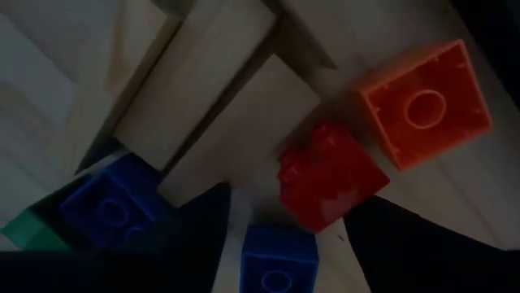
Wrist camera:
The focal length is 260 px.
Question: With x set to the red brick near (329, 178)'s center column, would img[:, :x] contain the orange brick near (424, 104)'s center?
(1) no (2) yes
Answer: 1

Question: Which direction should a lid resting on the small blue brick near (280, 260) be shifted in the image to cover the orange brick near (424, 104) instead, left or right?
(1) left (2) right
Answer: 2

